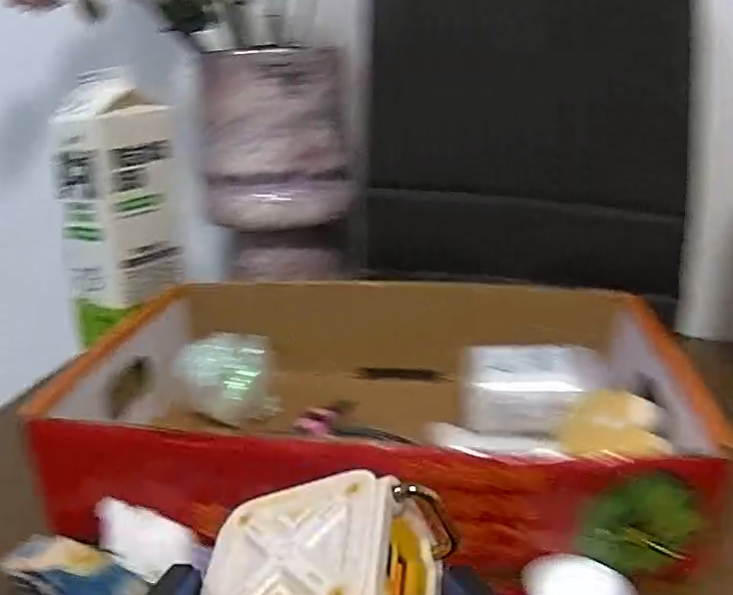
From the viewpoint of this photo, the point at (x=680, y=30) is 46.5 centimetres away.
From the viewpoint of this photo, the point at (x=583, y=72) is 50.3 centimetres away.
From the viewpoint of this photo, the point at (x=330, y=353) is 53.3 centimetres away.
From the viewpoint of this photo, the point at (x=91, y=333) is 57.9 centimetres away.
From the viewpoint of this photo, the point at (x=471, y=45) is 52.3 centimetres away.
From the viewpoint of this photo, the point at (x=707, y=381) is 53.2 centimetres away.
